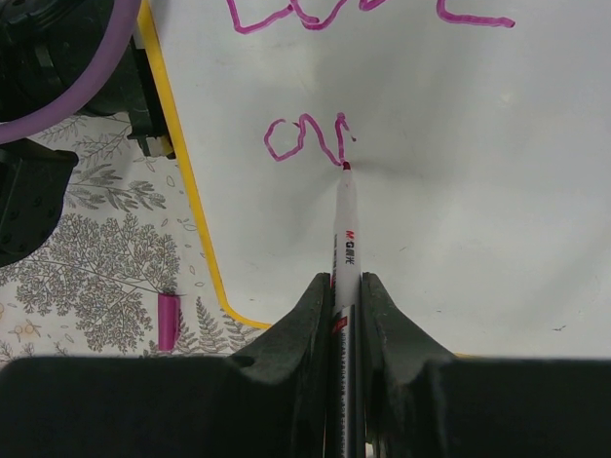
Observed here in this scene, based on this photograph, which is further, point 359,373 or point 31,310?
point 31,310

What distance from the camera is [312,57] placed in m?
0.153

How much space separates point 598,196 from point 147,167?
0.301 metres

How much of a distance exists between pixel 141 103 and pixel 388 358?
161 millimetres

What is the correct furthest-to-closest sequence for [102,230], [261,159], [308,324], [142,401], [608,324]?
[102,230] → [608,324] → [261,159] → [308,324] → [142,401]

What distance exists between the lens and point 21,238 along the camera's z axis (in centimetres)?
23.6

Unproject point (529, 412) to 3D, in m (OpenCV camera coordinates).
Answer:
(0.017, 0.014, 0.030)

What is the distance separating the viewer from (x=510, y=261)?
20.5 centimetres

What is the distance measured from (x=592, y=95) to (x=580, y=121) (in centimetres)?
1.0

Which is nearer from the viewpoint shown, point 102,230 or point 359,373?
point 359,373

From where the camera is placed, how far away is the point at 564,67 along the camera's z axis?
0.441 feet

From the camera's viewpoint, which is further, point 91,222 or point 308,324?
point 91,222

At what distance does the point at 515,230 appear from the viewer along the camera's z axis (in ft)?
0.622

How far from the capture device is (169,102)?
7.12 inches

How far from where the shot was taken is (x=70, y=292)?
344mm

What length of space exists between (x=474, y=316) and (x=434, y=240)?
0.070 metres

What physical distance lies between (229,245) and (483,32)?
161 mm

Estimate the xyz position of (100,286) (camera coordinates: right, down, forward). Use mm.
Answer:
(-157, 45, 341)

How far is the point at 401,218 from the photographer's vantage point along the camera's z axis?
0.652 feet

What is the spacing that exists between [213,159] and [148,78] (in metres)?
0.042

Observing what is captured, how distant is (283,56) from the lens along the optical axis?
0.510ft

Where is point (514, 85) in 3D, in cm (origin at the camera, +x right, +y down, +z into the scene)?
(7.4, -5.1, 14.3)

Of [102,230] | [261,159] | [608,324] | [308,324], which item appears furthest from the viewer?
[102,230]
